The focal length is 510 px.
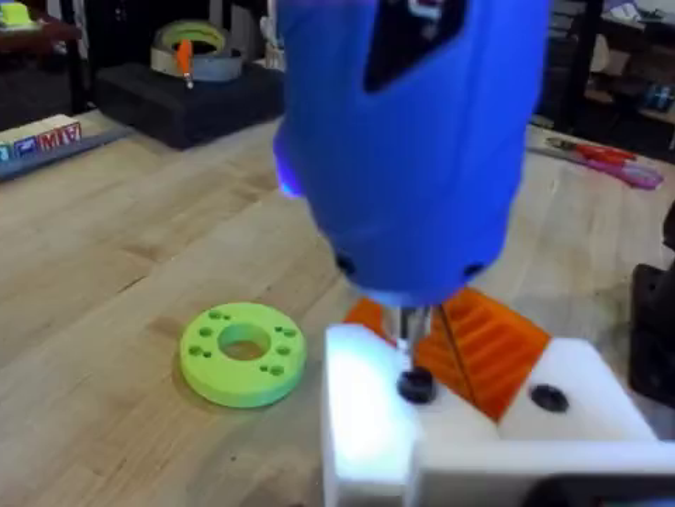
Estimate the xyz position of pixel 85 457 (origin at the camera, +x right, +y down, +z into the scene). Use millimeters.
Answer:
(-148, 119, 289)

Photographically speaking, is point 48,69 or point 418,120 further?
point 48,69

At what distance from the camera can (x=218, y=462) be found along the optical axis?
30.2cm

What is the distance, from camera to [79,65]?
2599 millimetres

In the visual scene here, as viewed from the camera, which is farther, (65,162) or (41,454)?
(65,162)

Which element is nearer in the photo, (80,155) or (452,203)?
(452,203)

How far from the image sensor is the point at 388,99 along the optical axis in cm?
9.7

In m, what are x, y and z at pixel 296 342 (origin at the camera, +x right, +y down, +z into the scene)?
(-0.030, 0.065, 0.369)

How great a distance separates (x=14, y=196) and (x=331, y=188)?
19.96 inches

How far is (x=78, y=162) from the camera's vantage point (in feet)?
1.886

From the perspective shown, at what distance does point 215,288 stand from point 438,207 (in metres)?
0.349

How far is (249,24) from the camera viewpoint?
6.214 ft

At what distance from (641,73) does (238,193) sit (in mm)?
1413

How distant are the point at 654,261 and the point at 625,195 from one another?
0.173 meters

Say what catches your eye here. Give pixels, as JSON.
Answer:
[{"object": "white holder", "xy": [474, 421]}, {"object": "dark screw", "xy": [416, 383]}]

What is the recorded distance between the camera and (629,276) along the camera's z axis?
1.823 feet

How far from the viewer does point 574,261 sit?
56.5 centimetres

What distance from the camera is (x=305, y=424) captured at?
1.099 ft
